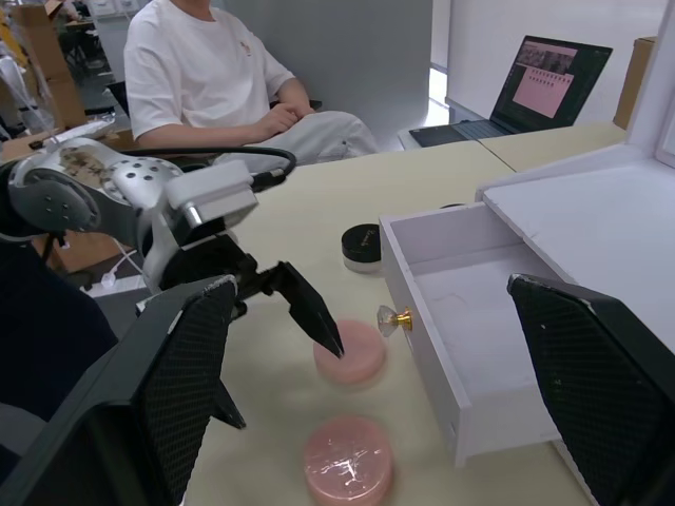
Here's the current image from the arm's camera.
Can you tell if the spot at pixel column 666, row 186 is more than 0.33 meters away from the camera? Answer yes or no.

No.

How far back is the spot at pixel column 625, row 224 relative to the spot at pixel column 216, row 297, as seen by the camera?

0.136 meters.

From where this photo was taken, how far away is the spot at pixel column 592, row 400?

0.072 meters.

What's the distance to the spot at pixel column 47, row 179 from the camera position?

0.269 meters.

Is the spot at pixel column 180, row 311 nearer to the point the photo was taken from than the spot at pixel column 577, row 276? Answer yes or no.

Yes.

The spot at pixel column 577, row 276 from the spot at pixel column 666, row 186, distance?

0.115 meters.

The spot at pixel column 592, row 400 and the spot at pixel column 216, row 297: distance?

0.075 meters.

